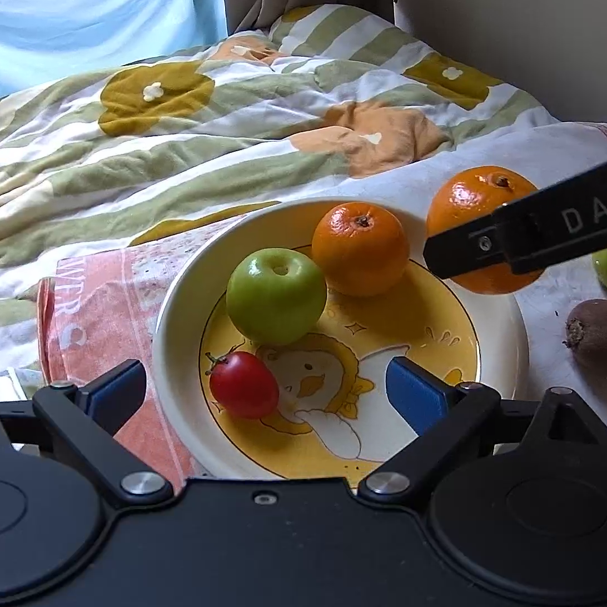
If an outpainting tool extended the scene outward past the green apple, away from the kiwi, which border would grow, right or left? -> Left.
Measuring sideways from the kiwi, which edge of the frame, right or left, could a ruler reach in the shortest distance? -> Right.
